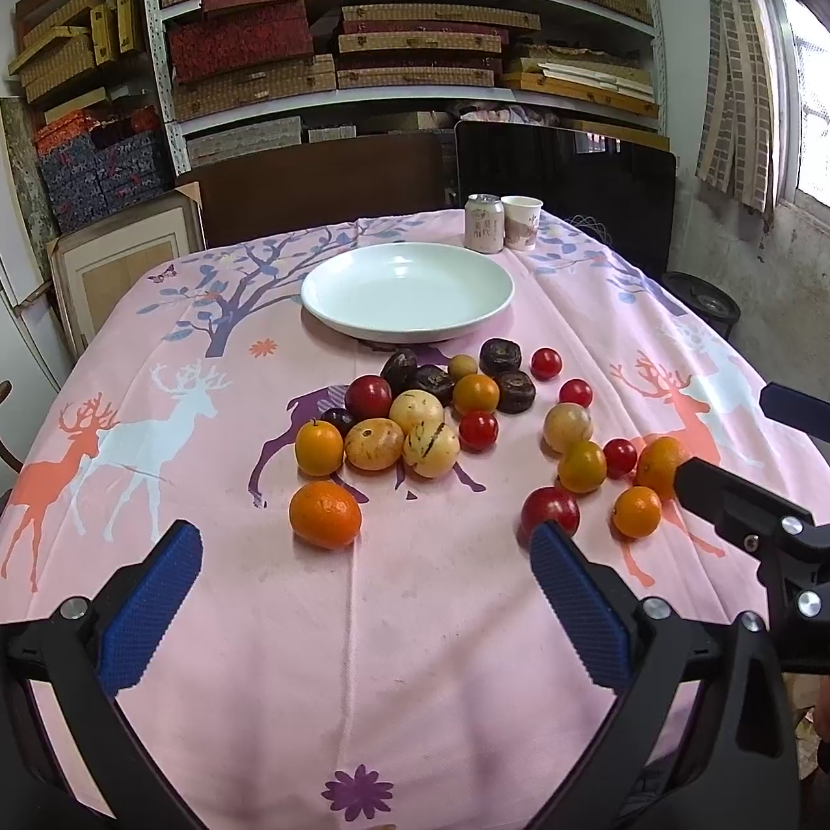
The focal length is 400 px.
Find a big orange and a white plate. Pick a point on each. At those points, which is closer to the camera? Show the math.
Big orange: pixel (325, 517), depth ~ 23.4 cm
White plate: pixel (401, 294), depth ~ 49.4 cm
Comparison: 23.4 < 49.4
Closer: big orange
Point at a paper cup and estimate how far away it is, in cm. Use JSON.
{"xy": [520, 209], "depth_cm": 54.4}
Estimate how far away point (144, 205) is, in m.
1.072
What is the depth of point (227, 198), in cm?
112.9
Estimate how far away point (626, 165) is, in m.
1.033
